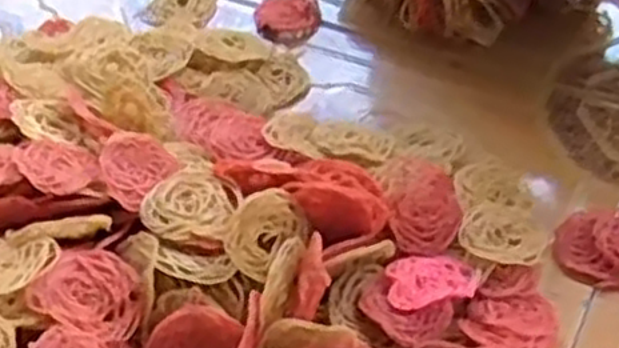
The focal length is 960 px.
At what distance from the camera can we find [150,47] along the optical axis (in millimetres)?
792

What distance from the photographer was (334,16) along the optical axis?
34.02 inches

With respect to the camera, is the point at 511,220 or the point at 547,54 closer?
the point at 511,220

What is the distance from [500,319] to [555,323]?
0.045 metres

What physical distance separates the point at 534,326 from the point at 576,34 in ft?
1.009

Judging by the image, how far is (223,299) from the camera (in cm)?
57.4

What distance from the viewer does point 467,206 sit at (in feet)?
2.168

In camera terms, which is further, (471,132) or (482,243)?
(471,132)

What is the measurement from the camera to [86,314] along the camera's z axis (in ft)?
1.805

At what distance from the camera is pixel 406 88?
0.778 m

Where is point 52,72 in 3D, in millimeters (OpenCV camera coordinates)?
(-193, -76, 735)

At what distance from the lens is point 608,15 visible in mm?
898

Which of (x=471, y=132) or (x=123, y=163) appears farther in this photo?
(x=471, y=132)

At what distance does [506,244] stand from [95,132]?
0.950ft

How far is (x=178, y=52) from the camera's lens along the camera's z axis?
79.3 cm

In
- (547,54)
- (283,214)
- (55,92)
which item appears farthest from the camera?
(547,54)

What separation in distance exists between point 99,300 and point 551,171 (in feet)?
1.126

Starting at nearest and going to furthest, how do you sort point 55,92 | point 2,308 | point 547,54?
point 2,308 → point 55,92 → point 547,54

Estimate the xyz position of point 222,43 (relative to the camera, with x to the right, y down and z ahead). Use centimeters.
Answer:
(-7.3, -10.9, 81.2)

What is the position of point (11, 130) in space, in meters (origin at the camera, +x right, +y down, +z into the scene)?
(-0.204, -0.030, 0.667)

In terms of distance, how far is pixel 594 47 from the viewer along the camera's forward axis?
78.2 cm

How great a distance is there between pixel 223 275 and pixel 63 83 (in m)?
0.233

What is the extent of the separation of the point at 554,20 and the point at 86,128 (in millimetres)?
407
